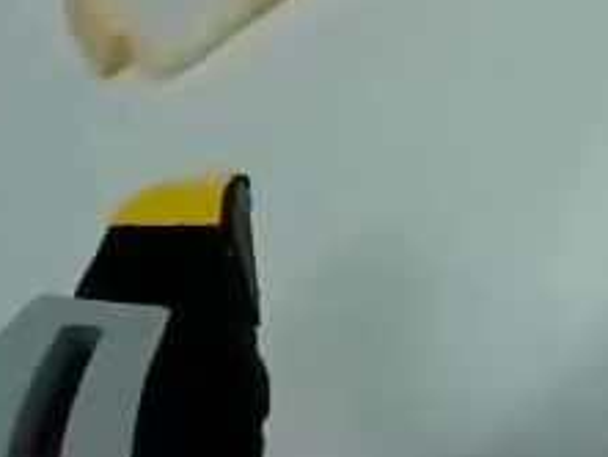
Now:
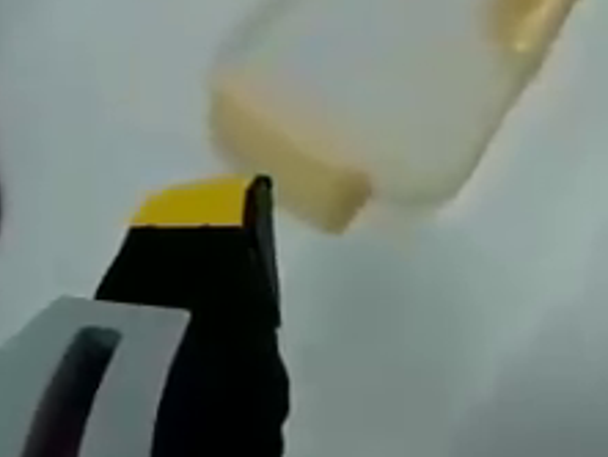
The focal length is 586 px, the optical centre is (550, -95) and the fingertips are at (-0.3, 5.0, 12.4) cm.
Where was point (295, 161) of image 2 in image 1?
[96, 24]
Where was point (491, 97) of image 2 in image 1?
[226, 16]
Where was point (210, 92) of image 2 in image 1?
out of view
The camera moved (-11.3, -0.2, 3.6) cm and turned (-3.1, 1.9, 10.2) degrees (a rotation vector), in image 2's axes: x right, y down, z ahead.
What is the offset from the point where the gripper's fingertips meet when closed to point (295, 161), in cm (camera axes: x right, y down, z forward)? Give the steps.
Same point in image 1: (96, 24)
Lens distortion: too large to triangulate
Depth by eye ~ 15.4 cm
Right of the camera ~ -7.8 cm
Down from the camera ~ 7.8 cm
From the fingertips = (right, down, depth) - fingertips = (-7.8, 7.8, 15.4) - (-0.3, 5.0, 12.4) = (-7.5, 2.8, 3.0) cm
Between the fingers? no
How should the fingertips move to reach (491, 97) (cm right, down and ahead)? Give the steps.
Same point in image 1: (226, 16)
Lens distortion: too large to triangulate
Depth by eye ~ 18.2 cm
Right of the camera ~ -1.9 cm
Down from the camera ~ 6.2 cm
From the fingertips = (right, down, depth) - fingertips = (-1.9, 6.2, 18.2) - (-0.3, 5.0, 12.4) = (-1.6, 1.2, 5.8) cm
Between the fingers? no
